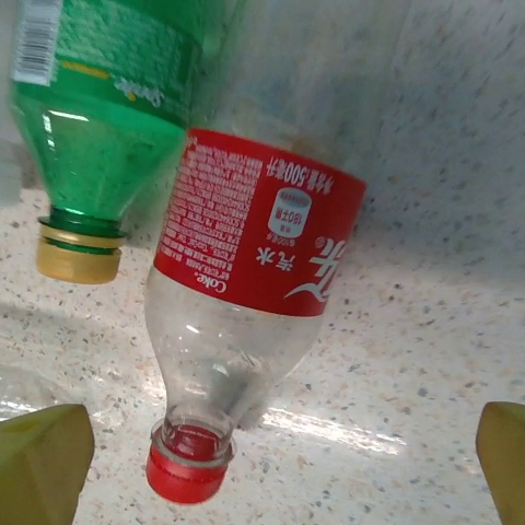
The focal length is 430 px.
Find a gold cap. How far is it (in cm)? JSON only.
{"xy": [60, 263], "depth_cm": 15.4}
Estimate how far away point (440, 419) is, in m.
0.172
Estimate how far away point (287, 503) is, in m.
0.189
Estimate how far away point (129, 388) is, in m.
0.202
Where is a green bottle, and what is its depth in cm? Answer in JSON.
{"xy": [104, 70], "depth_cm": 13.0}
